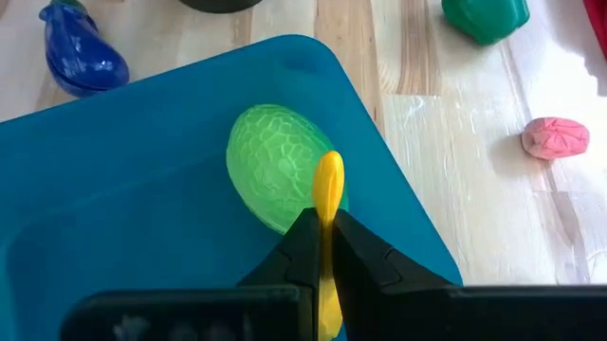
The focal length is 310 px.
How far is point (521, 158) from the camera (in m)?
0.191
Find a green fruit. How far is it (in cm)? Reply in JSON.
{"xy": [279, 145], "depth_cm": 13.1}
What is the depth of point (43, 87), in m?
0.187
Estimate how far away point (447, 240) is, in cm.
17.1
